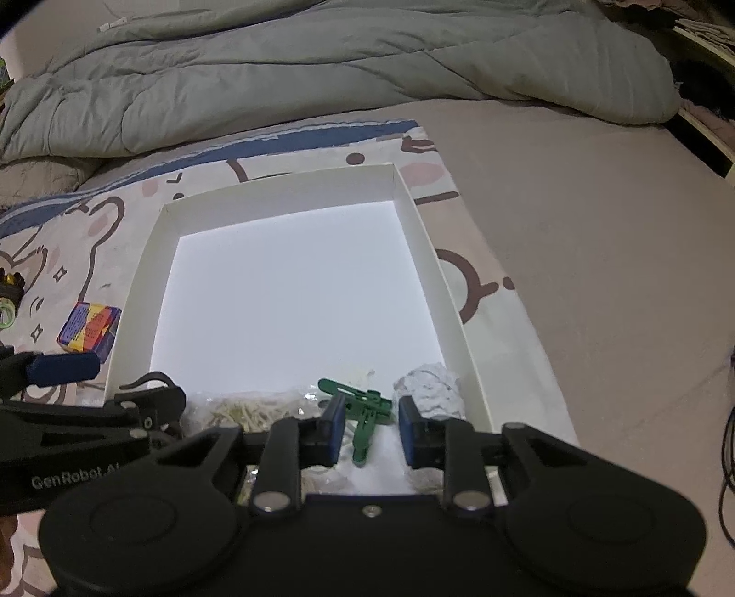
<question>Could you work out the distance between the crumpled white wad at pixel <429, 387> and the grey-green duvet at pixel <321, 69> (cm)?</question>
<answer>About 59.7 cm.</answer>
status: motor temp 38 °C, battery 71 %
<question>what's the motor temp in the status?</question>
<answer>38 °C</answer>
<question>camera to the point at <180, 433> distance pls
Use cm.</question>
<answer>About 20.3 cm.</answer>
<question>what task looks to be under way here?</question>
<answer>Seems to be putting small items into a box, or taking them out</answer>
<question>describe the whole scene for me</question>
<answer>A shallow white open box sits on a patterned cloth, with a green plastic item, a crumpled white wad and a clear plastic bag at its near end. Black gripper jaws are in the foreground, with a second black gripper on the left near a small colourful box. A bunched-up grey-green duvet lies across the back.</answer>
